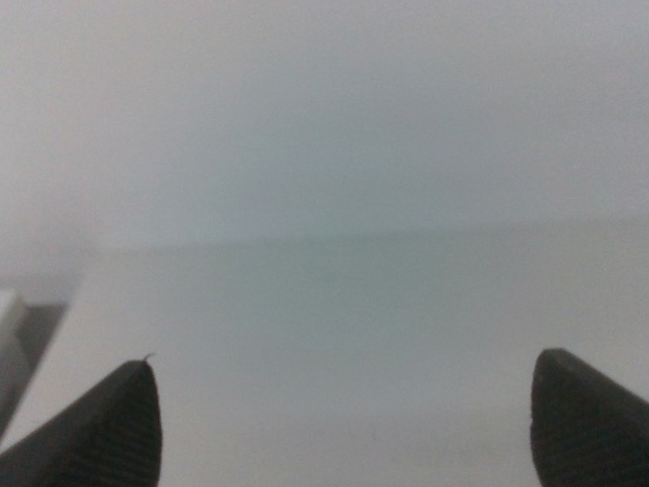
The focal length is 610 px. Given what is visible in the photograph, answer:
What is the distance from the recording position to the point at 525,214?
0.647 meters

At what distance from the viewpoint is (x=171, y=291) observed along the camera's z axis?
581 mm

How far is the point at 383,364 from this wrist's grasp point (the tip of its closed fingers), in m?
0.359

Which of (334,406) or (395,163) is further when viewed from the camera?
(395,163)

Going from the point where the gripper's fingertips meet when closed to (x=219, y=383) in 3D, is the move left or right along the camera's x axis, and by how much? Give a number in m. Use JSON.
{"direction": "left", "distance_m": 0.084}

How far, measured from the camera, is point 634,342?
0.474m

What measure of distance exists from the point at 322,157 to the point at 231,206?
10.9cm

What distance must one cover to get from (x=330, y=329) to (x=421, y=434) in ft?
0.444

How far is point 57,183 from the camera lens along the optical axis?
622mm

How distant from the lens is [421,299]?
54.5cm

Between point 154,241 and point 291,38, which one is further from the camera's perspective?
point 154,241

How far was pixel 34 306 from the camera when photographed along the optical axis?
2.281ft

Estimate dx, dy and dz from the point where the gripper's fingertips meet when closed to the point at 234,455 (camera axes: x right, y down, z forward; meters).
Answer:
(-0.063, 0.108, 0.278)

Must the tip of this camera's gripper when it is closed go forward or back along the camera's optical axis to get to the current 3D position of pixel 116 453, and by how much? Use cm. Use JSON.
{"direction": "back", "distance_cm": 2.1}

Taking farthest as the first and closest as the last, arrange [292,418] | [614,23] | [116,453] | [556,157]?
[556,157]
[614,23]
[292,418]
[116,453]

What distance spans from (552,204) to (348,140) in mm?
227

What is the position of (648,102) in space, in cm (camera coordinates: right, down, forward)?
(31.1, -13.6, 58.9)

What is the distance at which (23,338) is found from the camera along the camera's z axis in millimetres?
645

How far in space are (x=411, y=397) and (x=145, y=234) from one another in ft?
1.161

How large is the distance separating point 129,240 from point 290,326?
0.776 feet

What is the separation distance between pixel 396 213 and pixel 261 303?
18.4cm

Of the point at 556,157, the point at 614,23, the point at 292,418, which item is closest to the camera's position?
the point at 292,418

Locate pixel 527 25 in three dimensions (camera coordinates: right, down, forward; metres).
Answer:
(0.184, -0.197, 0.554)

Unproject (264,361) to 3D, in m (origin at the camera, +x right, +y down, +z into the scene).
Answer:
(-0.047, 0.093, 0.482)

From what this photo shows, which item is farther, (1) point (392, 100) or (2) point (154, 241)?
(2) point (154, 241)

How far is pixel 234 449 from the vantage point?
0.402 meters

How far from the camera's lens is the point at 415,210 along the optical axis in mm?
645
